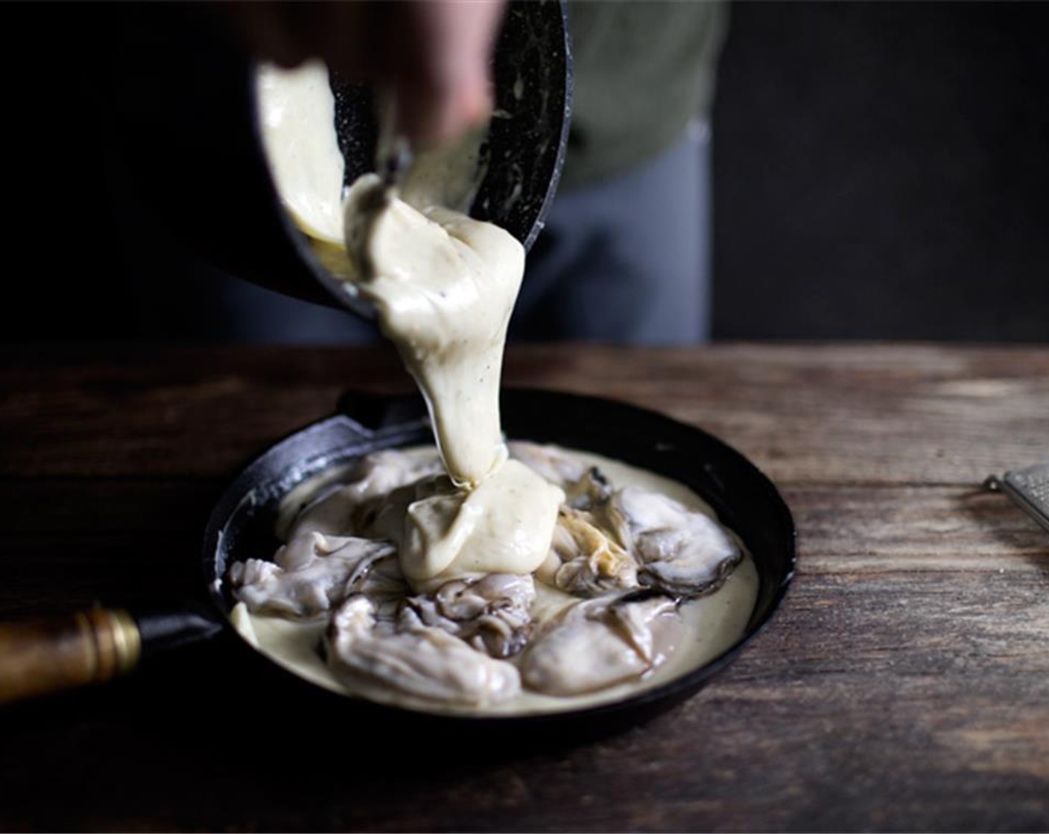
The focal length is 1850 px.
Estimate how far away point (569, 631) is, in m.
0.680
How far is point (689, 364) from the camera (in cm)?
95.2
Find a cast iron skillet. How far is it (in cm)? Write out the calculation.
Pixel: (531, 423)
Opposite edges: (233, 485), (791, 528)
Apparent size = sqrt((791 - 233)**2 + (528 - 485)**2) = 560 px
Physical size ~ 24.3 cm
Distance from the camera = focal length * physical size / apparent size = 1850 * 24.3 / 560 = 80.3 cm
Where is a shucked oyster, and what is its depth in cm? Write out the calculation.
Pixel: (413, 659)
Opposite edges: (328, 631), (518, 690)
Apparent size = sqrt((518 - 328)**2 + (690 - 631)**2) = 199 px
Physical size ~ 7.1 cm
Distance from the camera = focal length * physical size / apparent size = 1850 * 7.1 / 199 = 66.0 cm
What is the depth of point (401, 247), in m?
0.675
